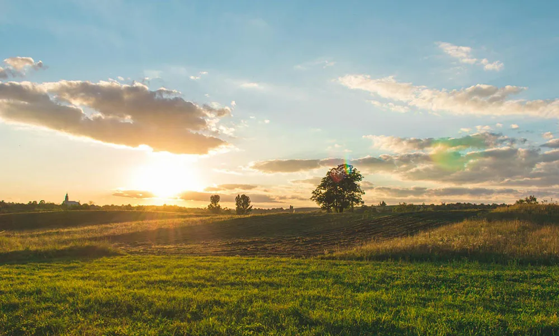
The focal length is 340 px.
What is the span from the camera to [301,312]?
846 cm

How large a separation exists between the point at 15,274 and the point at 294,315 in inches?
535

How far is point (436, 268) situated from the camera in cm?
1541

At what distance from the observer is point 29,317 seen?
27.9 ft

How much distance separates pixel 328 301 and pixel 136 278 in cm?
795

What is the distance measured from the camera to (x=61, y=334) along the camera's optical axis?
739cm

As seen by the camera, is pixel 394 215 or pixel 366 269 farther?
pixel 394 215

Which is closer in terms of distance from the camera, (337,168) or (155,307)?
(155,307)

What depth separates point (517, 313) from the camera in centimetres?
861

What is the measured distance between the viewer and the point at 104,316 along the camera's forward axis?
8578 millimetres

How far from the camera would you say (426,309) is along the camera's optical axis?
8.73 meters

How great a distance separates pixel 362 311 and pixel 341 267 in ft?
24.3

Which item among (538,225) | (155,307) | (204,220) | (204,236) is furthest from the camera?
(204,220)

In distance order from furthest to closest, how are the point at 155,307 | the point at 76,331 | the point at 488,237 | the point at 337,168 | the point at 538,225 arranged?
the point at 337,168
the point at 538,225
the point at 488,237
the point at 155,307
the point at 76,331

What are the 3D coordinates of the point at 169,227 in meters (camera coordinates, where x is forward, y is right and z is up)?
(50.84, -16.46, -8.92)

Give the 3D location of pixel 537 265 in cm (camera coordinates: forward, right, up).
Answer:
(1656, 1259, -476)

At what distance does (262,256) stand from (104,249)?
36.6 ft

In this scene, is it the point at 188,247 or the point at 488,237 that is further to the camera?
the point at 188,247

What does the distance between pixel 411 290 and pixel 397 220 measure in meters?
36.7

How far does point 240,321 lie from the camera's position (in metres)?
7.96

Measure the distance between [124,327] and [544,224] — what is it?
37.5 m

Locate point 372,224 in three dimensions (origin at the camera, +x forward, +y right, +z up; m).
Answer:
(44.59, 12.23, -7.38)

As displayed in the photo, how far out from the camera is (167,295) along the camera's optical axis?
10258 millimetres
